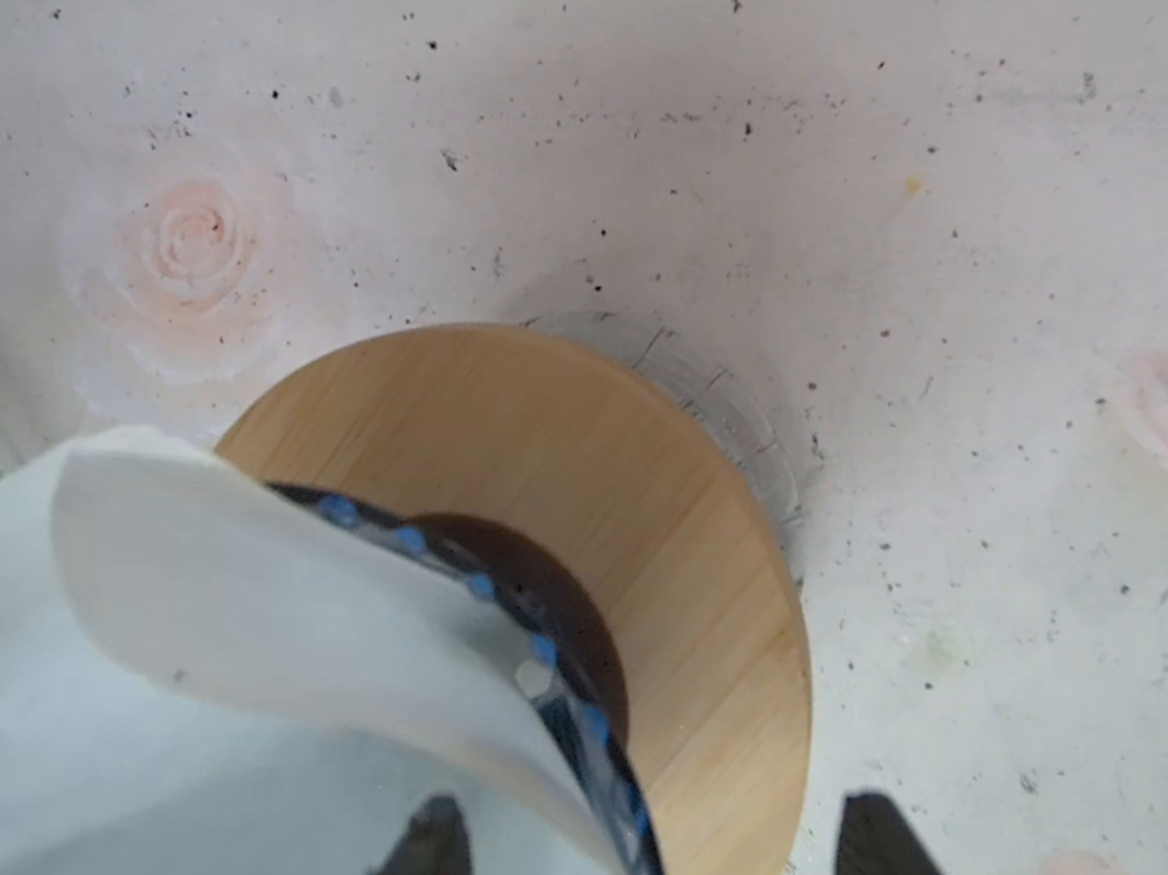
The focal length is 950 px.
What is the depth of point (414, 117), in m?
0.274
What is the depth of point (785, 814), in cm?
15.2
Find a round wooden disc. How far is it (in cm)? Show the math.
Location: (486, 422)
Edges: (371, 340), (798, 822)
Span in pixels = sqrt((798 - 371)^2 + (822 - 340)^2) = 644 px
Real span: about 10.1 cm
Distance from the camera = focal length * real span / span in pixels = 950 * 10.1 / 644 = 14.9 cm
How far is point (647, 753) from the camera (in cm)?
15.6
